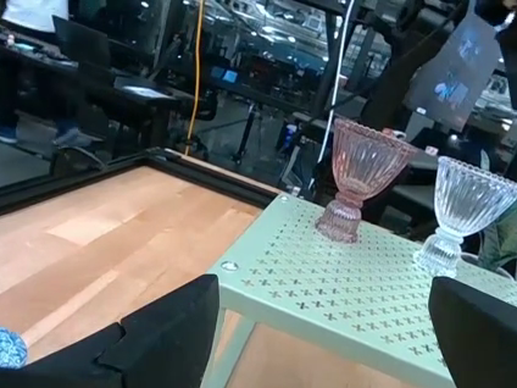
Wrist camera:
To reach the pink stemmed holder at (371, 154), the hand has to go right.
The gripper's remaining advance to be level with the pink stemmed holder is 7.8 inches.
